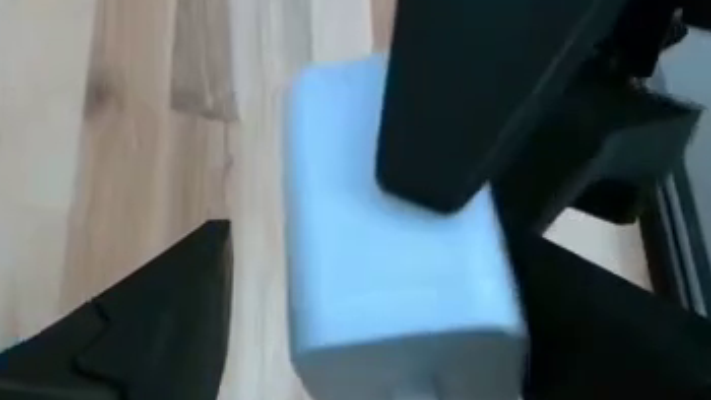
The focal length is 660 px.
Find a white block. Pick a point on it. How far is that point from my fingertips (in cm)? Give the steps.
Where the fingertips would meet: pixel (365, 250), depth ≈ 10.9 cm
White block: pixel (407, 323), depth ≈ 8.3 cm
Ahead = object depth - fingertip depth = 8.3 - 10.9 = -2.6 cm
Right of the fingertips ≈ 0.3 cm
Down from the fingertips ≈ 0.5 cm
Total distance = √(ahead² + right² + down²) = √((-2.6)² + 0.3² + 0.5²) = 2.7 cm
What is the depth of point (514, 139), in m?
0.087
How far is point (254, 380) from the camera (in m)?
0.322
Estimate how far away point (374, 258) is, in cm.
8.9
